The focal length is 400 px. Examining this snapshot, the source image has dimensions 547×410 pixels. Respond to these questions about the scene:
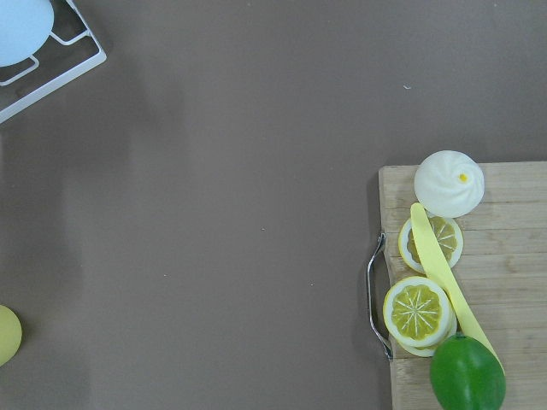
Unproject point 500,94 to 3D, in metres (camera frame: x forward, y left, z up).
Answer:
(0.396, -0.226, 0.113)

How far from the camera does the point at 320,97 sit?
392mm

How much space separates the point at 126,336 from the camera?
14.24 inches

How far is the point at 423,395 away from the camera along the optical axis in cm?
34.9

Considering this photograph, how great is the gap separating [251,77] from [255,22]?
58 millimetres

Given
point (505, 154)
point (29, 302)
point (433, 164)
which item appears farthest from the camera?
point (505, 154)

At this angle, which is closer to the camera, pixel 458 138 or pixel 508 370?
pixel 508 370

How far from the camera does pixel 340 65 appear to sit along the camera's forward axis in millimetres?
396

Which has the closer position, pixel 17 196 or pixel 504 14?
pixel 17 196

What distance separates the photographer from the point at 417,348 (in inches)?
13.49

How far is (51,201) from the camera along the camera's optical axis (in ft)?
1.232

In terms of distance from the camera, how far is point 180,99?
389 millimetres

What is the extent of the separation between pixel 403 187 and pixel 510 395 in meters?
0.207

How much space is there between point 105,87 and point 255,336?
28.0cm

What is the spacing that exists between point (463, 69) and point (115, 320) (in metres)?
0.414

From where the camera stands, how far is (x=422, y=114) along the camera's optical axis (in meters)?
0.392

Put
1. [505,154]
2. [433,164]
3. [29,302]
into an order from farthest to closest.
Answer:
[505,154]
[29,302]
[433,164]

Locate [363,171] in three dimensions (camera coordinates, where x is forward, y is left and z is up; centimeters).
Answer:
(38.4, -8.7, 3.5)

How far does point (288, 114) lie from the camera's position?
1.277ft

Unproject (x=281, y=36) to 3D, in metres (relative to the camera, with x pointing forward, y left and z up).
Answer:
(0.398, -0.008, 0.172)

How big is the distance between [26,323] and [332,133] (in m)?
0.336

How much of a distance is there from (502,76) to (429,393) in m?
0.314

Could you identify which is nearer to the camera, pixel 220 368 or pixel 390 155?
pixel 220 368
